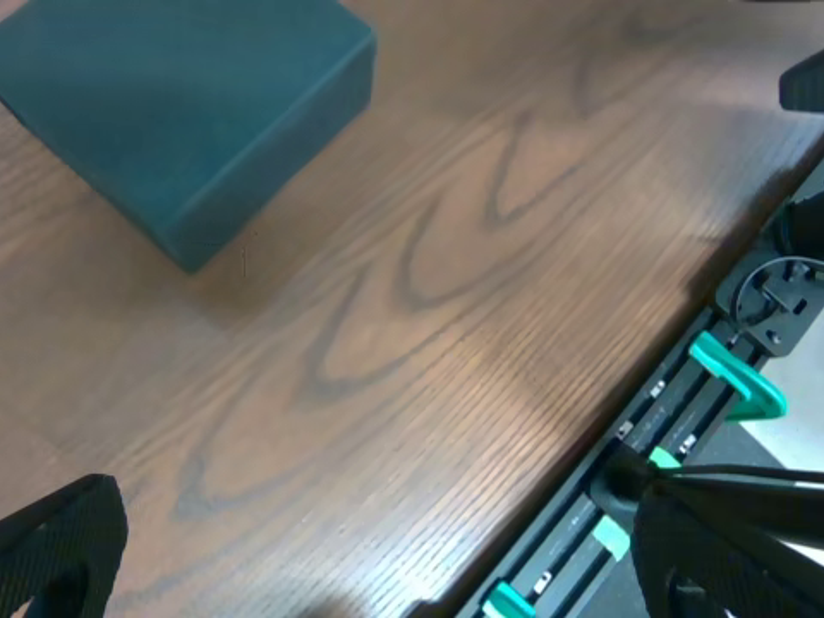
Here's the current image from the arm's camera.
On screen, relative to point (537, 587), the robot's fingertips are higher.
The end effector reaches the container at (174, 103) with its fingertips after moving 5 inches to the left, 1 inch up and 12 inches forward.
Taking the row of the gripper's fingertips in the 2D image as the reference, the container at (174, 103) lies above it.
